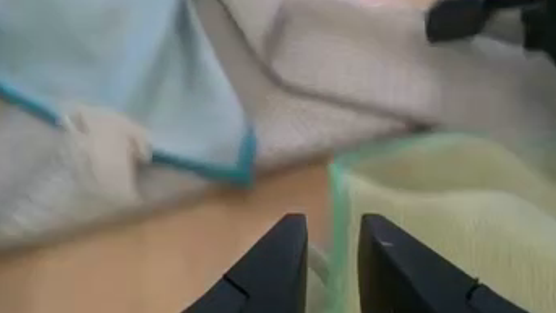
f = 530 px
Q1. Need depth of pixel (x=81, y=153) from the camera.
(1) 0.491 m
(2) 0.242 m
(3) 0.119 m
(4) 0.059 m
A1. (2)

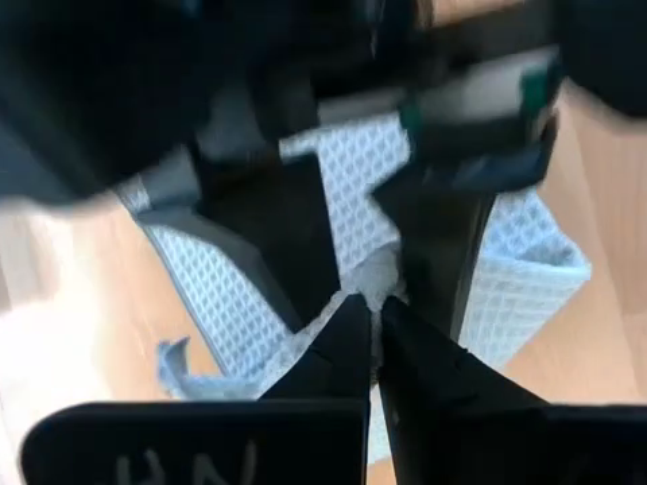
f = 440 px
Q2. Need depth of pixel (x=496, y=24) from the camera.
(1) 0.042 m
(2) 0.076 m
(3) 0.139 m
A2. (2)

